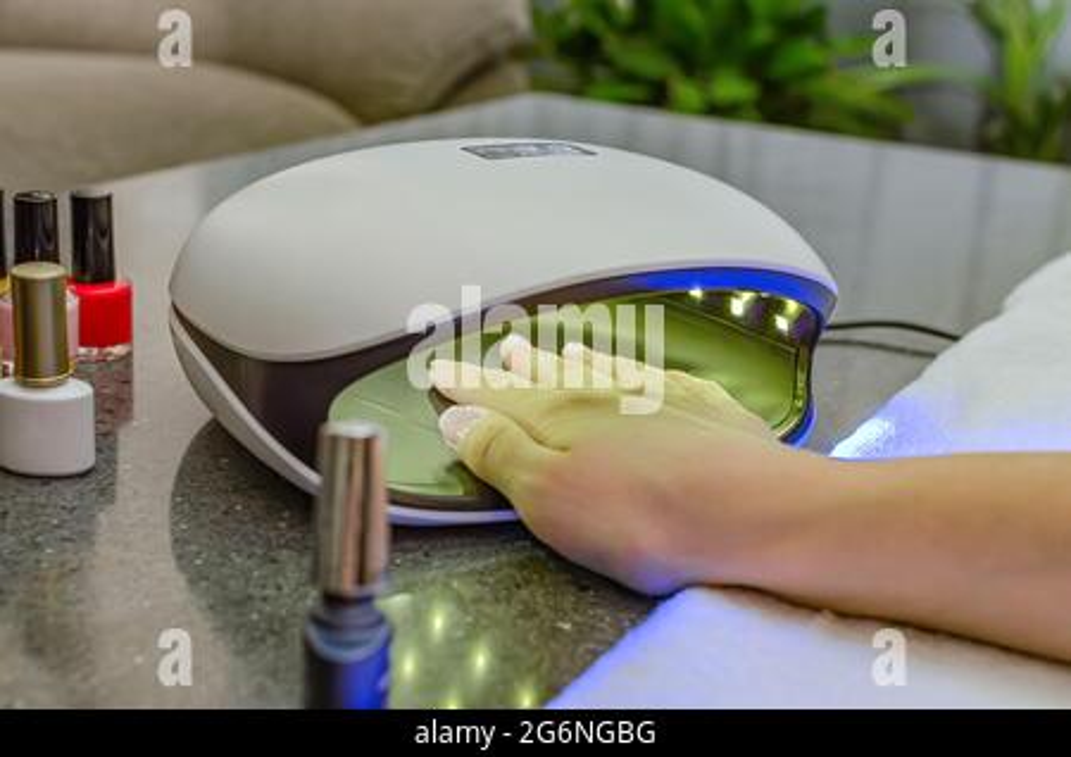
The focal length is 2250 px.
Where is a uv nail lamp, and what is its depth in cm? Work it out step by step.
Location: (510, 239)
Endpoints: (172, 320), (824, 267)
Apparent size = √((824 - 172)² + (320 - 267)²) = 654 px
Physical size ≈ 20.6 cm
Distance = focal length × physical size / apparent size = 2250 × 20.6 / 654 = 70.9 cm
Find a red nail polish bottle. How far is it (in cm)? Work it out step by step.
Location: (98, 282)
Endpoints: (84, 191), (108, 358)
Apparent size = √((108 - 84)² + (358 - 191)²) = 169 px
Physical size ≈ 6.1 cm
Distance = focal length × physical size / apparent size = 2250 × 6.1 / 169 = 81.2 cm
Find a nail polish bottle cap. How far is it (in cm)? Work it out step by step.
Location: (351, 510)
Endpoints: (351, 598), (353, 424)
Apparent size = √((353 - 351)² + (598 - 424)²) = 174 px
Physical size ≈ 4.2 cm
Distance = focal length × physical size / apparent size = 2250 × 4.2 / 174 = 54.3 cm
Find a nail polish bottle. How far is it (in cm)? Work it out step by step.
Location: (348, 574)
Endpoints: (346, 708), (353, 424)
Apparent size = √((353 - 346)² + (708 - 424)²) = 284 px
Physical size ≈ 7.0 cm
Distance = focal length × physical size / apparent size = 2250 × 7.0 / 284 = 55.5 cm
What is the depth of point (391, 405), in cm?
72.5
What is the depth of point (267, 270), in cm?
69.5
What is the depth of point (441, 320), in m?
0.673
